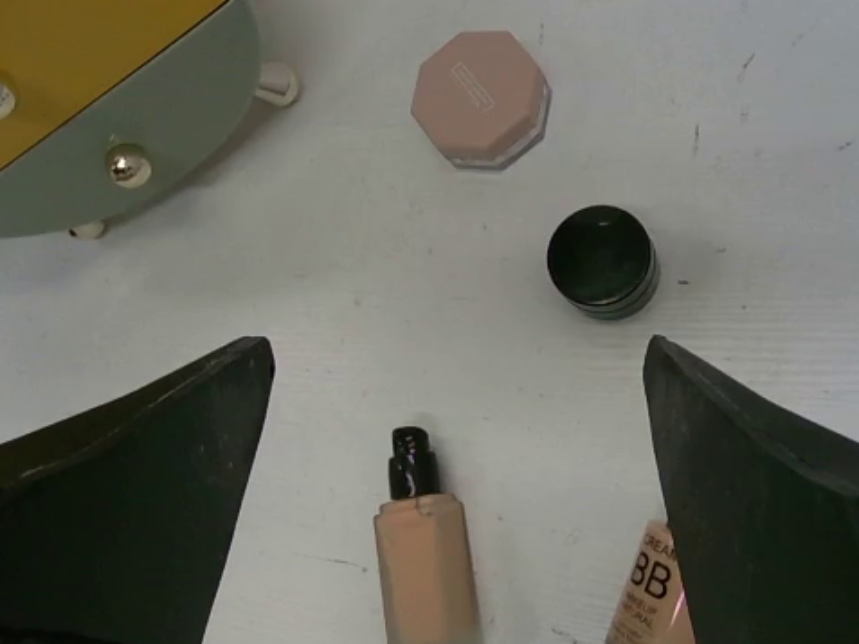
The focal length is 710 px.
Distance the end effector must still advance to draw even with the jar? 4.4 inches
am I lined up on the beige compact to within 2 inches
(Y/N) N
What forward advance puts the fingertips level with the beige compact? 7.9 inches
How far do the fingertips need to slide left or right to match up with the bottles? Left 0.7 inches
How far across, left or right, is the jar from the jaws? Right 2.2 inches
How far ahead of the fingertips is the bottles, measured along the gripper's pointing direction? 0.3 inches
